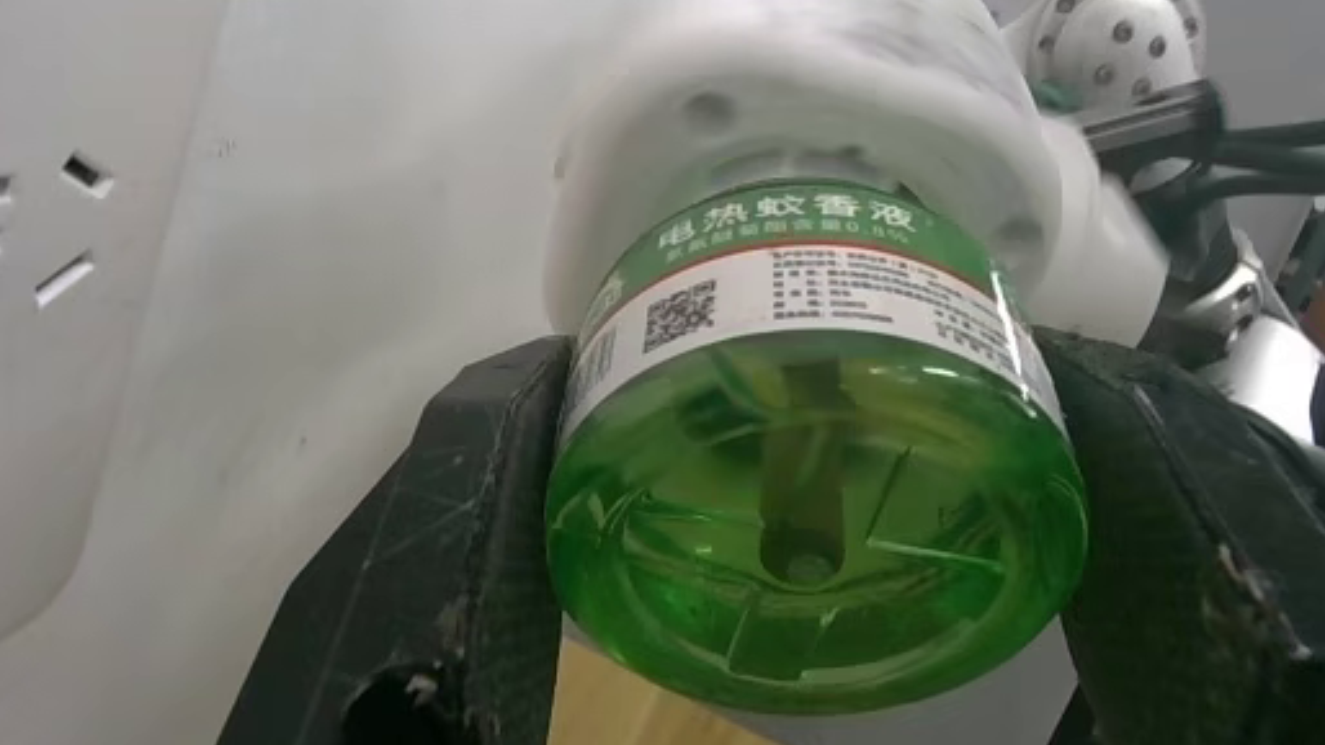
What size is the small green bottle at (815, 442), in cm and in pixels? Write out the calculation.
True size ≈ 4.6 cm
Endpoints: (815, 184), (815, 712)
Size in pixels = 712 − 184 = 528 px
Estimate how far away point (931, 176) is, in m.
0.104
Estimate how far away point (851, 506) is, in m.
0.077
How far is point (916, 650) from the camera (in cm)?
8.5
